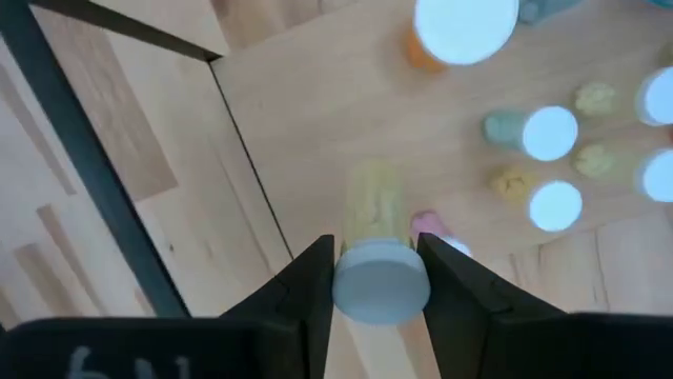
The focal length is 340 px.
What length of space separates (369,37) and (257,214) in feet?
0.557

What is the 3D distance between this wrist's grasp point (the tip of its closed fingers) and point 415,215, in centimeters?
14.6

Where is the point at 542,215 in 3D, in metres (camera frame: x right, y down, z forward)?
(0.108, 0.012, 0.180)

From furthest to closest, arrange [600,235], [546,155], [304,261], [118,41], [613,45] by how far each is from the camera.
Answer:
[600,235]
[118,41]
[613,45]
[546,155]
[304,261]

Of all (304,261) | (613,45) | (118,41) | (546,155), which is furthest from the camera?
(118,41)

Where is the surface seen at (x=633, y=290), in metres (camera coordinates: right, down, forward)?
(0.267, 0.089, 0.306)

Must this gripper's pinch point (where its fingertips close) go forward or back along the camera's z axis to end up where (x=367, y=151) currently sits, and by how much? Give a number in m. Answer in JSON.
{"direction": "forward", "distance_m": 0.128}

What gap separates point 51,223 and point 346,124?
287 millimetres

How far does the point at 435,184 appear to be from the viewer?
0.241m

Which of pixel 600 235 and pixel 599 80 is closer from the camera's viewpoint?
pixel 599 80

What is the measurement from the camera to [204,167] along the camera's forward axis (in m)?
0.288

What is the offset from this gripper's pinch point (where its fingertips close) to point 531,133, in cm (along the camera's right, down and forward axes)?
(8.5, -4.8, 6.0)

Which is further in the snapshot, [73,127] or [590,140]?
[590,140]

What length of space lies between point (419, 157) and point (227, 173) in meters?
0.160

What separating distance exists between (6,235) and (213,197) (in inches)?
7.88

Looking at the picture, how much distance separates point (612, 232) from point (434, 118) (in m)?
0.203

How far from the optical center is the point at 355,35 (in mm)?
218

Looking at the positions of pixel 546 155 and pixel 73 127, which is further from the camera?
pixel 546 155

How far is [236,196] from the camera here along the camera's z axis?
0.294m

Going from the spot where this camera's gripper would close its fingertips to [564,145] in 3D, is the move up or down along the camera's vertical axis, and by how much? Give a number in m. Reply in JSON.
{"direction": "up", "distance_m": 0.042}

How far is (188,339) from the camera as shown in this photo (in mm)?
35

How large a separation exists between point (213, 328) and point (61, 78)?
0.345 ft

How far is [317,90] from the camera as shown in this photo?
0.227 meters

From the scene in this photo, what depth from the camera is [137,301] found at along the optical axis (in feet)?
1.062

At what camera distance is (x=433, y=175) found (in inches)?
9.44

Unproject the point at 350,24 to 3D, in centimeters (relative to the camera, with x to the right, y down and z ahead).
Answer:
(0.7, -10.7, 21.6)

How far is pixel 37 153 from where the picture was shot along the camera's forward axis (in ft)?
0.947
